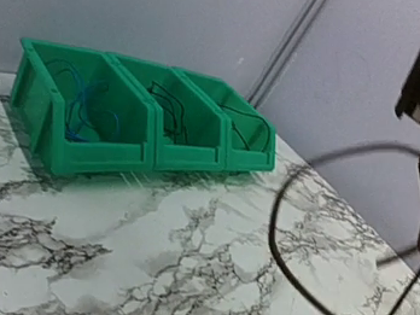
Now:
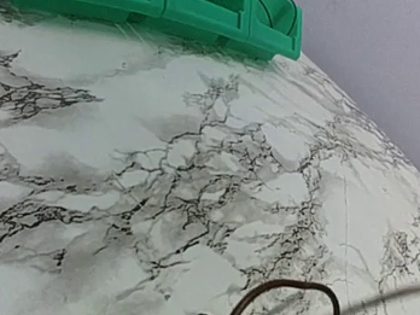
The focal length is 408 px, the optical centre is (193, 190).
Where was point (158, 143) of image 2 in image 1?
[148, 278]
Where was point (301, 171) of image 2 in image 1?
[257, 280]
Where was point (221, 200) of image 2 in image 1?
out of view
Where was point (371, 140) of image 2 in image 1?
[340, 229]
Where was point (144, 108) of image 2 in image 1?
[139, 251]
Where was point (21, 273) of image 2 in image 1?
out of view
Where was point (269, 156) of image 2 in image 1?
[231, 272]
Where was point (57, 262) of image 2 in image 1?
out of view
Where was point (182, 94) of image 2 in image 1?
[168, 232]
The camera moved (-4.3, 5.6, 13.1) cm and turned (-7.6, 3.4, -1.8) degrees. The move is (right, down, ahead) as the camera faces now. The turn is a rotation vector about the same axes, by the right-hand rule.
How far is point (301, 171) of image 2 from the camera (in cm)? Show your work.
In image 1: (257, 280)
Lens distortion: small
Without the rotation = (257, 280) rotated by (7.6, -3.4, 1.8) degrees = (229, 226)
Shift in x = 229 − 301 = -72 px
Pixels from centre = 229 − 193 = 36 px
Depth = (focal length × move right − pixels from centre × move ahead) ÷ shift = (408 × (-4.3) − 36 × 13.1) ÷ (-72) = (-1754.4 − 471.6) ÷ (-72) = -2226 ÷ (-72) = 30.9 cm
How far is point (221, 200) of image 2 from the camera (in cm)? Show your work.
In image 1: out of view, so can't triangulate
Depth ≈ 22.0 cm
